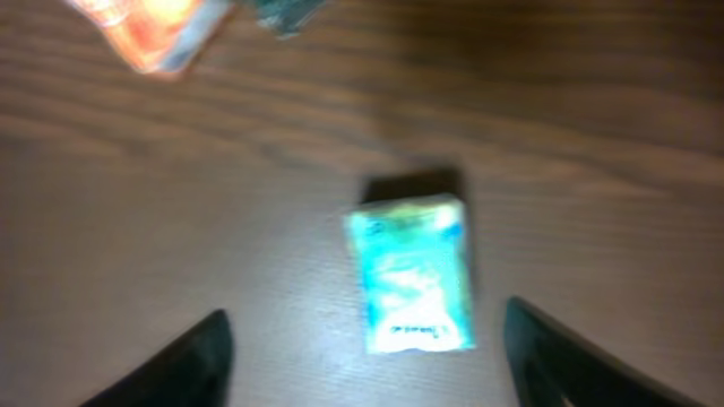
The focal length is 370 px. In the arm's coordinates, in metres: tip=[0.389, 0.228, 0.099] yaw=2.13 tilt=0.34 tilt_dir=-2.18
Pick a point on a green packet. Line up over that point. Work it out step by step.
Green packet: pixel (405, 232)
Going straight down, the gripper lands at: (382, 257)
Error right in the picture ≈ 0.010 m
Error up in the picture ≈ 0.013 m
Picture right, in the arm's axes = (cos(yaw), sin(yaw)) = (cos(2.13), sin(2.13)) = (-0.531, 0.848)
Picture up, in the arm's axes = (-sin(yaw), cos(yaw)) = (-0.848, -0.531)
Move = error right · picture right + error up · picture up = 0.010 · (-0.531, 0.848) + 0.013 · (-0.848, -0.531) = (-0.016, 0.002) m
Goal = tip + move = (0.389, 0.228) + (-0.016, 0.002) = (0.373, 0.230) m
Distance to move = √((-0.016)² + 0.002²) = 0.016 m
Lined up to begin with (within 0.02 m)? 0.016 < 0.02, so yes
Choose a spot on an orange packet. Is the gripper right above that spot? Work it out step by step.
Orange packet: pixel (156, 32)
Going straight down, the gripper lands at: (382, 257)
Error right in the picture ≈ -0.105 m
Error up in the picture ≈ 0.104 m
Picture right, in the arm's axes = (cos(yaw), sin(yaw)) = (cos(2.13), sin(2.13)) = (-0.531, 0.848)
Picture up, in the arm's axes = (-sin(yaw), cos(yaw)) = (-0.848, -0.531)
Move = error right · picture right + error up · picture up = -0.105 · (-0.531, 0.848) + 0.104 · (-0.848, -0.531) = (-0.032, -0.144) m
Goal = tip + move = (0.389, 0.228) + (-0.032, -0.144) = (0.357, 0.084) m
Distance to move = √((-0.032)² + (-0.144)²) = 0.148 m
Lined up (within 0.02 m)? 0.148 ≥ 0.02, so no
